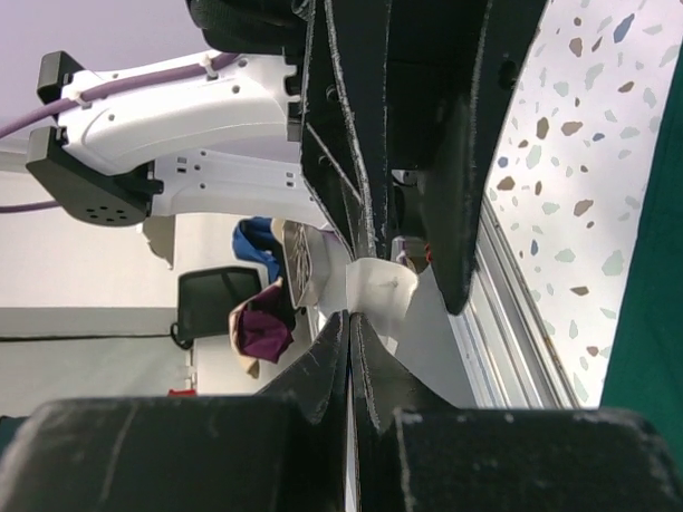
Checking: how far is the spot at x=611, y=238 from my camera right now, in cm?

34.6 centimetres

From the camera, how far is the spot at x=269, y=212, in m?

0.468 metres

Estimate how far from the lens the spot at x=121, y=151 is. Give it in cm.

33.8 centimetres

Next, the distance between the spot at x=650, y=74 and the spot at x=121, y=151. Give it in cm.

40.4 centimetres

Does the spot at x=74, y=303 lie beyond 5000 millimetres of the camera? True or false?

false

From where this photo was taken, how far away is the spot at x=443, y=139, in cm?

15.8 centimetres

